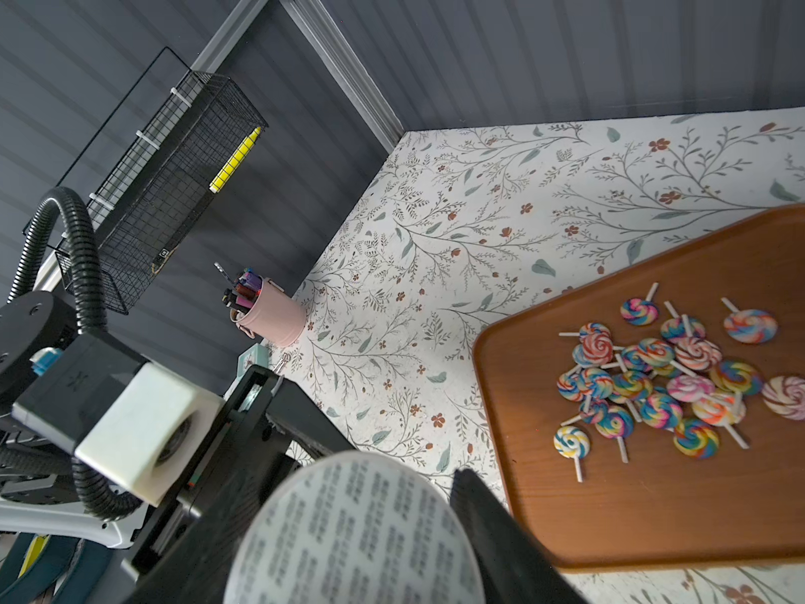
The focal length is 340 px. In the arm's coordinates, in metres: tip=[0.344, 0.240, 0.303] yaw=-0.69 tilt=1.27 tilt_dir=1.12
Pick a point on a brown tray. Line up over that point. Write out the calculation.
Brown tray: pixel (663, 510)
Spot straight below the gripper: (579, 575)
Gap right in the image ≈ 0.070 m
Gap up in the image ≈ 0.033 m
Image right, in the arm's axes = (cos(yaw), sin(yaw)) = (cos(-0.69), sin(-0.69)) = (0.771, -0.637)
Image up, in the arm's axes = (-sin(yaw), cos(yaw)) = (0.637, 0.771)
Move = gap right × image right + gap up × image up = 0.070 × (0.771, -0.637) + 0.033 × (0.637, 0.771) = (0.075, -0.019) m
Goal = tip + move = (0.344, 0.240) + (0.075, -0.019) = (0.419, 0.221) m
Length of the move = √(0.075² + (-0.019)²) = 0.077 m
Lined up already (within 0.02 m)? 0.077 ≥ 0.02, so no
